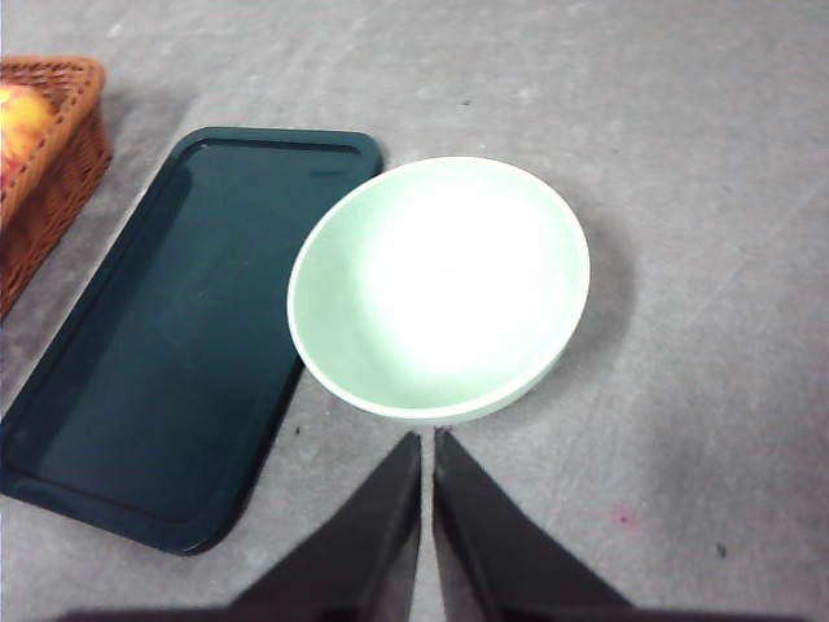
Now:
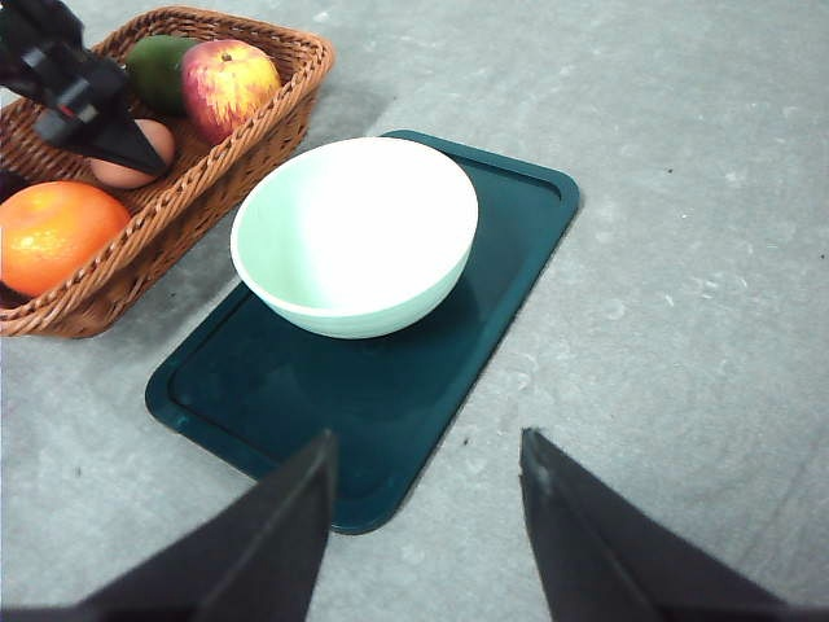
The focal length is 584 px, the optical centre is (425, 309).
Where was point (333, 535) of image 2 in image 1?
[178, 559]
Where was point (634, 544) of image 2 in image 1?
on the gripper
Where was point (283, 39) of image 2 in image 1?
[53, 68]
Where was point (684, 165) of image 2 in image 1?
[479, 93]
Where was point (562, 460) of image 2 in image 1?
on the gripper
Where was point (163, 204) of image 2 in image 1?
out of view
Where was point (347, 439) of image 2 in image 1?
[180, 462]
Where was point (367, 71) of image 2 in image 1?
[165, 76]
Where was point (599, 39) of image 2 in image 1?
out of view
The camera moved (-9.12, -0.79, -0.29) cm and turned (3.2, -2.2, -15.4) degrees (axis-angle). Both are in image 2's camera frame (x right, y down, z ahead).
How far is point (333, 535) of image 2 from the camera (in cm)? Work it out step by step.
Same point in image 1: (178, 559)
Lens distortion: small
Without the rotation = (178, 559) rotated by (-3.2, 2.2, 15.4) degrees = (137, 521)
Shift in x = 137 − 333 = -196 px
Pixels from centre = 137 − 425 = -288 px
Depth = (focal length × move right − pixels from centre × move ahead) ÷ shift = (584 × (-9.12) − (-288) × (-0.29)) ÷ (-196) = (-5326.08 − 83.52) ÷ (-196) = -5409.6 ÷ (-196) = 27.6 cm
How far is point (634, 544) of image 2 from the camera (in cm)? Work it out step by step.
Same point in image 1: it moves with the camera, so can't triangulate
Estimated depth ≈ 7.9 cm
